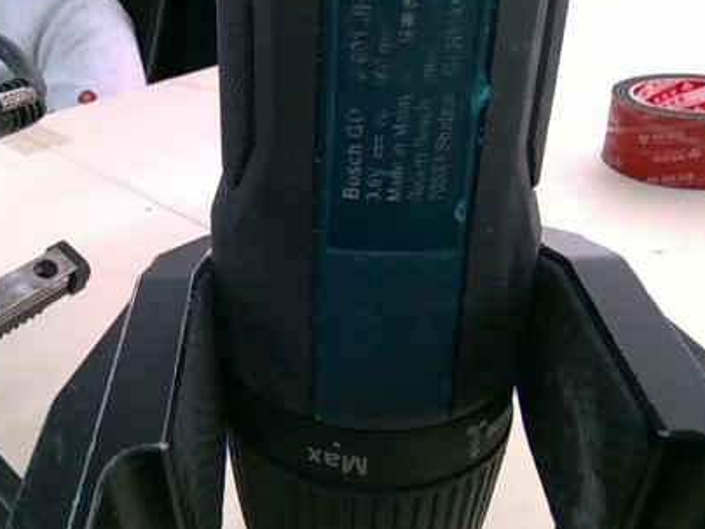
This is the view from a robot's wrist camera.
### Please compute the straight-line distance between the spot at pixel column 527, row 21 and the spot at pixel column 547, row 482. Answer in inches. Round it.
about 2in

### From where this photo was taken, how far away is the spot at pixel column 458, row 374, in inches? Round it.
about 3in

### Is the spot at pixel column 515, row 75 more distant from the camera than 6in? Reply YES or NO.
NO

